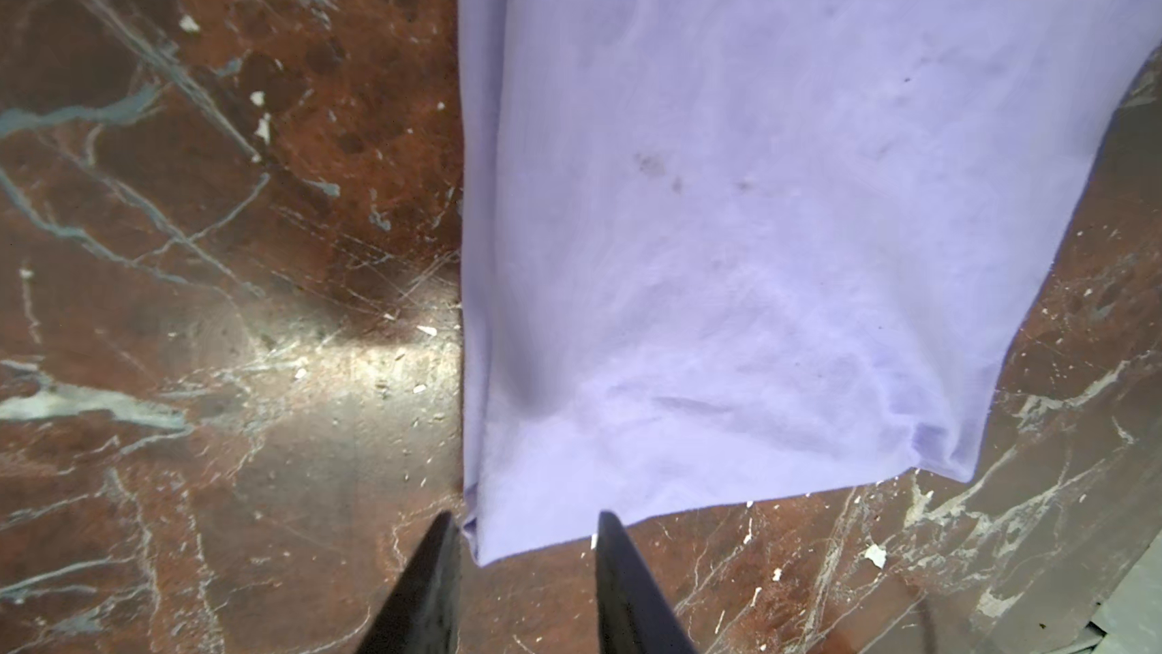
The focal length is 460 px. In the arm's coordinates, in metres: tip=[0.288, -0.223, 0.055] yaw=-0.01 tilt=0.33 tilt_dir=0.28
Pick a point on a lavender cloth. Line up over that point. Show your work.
Lavender cloth: pixel (794, 82)
Spot straight below the gripper: (471, 405)
Error right in the image ≈ 0.080 m
Error up in the image ≈ 0.083 m
Image right, in the arm's axes = (cos(yaw), sin(yaw)) = (cos(-0.01), sin(-0.01)) = (1.000, -0.010)
Image up, in the arm's axes = (-sin(yaw), cos(yaw)) = (0.010, 1.000)
Move = error right × image right + error up × image up = 0.080 × (1.000, -0.010) + 0.083 × (0.010, 1.000) = (0.081, 0.082) m
New position = tip + move = (0.288, -0.223) + (0.081, 0.082) = (0.369, -0.141) m
Length of the move = √(0.081² + 0.082²) = 0.115 m
Lined up to begin with (within 0.02 m)? 0.115 ≥ 0.02, so no
